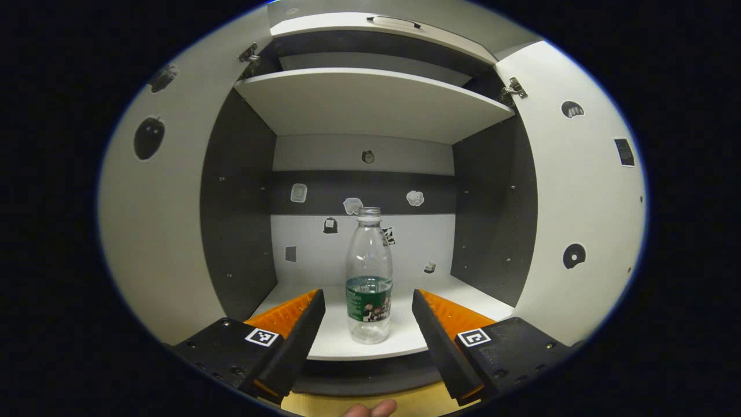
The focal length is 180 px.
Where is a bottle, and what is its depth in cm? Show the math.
Pixel: (369, 284)
Edges: (345, 275), (391, 275)
Span in pixels = 391 − 345 = 46 px
Physical span ≈ 5.6 cm
Depth = focal length × physical span / span in pixels = 180 × 5.6 / 46 = 21.9 cm
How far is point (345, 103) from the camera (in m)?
0.278
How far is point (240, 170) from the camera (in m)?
0.248
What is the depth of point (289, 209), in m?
0.407
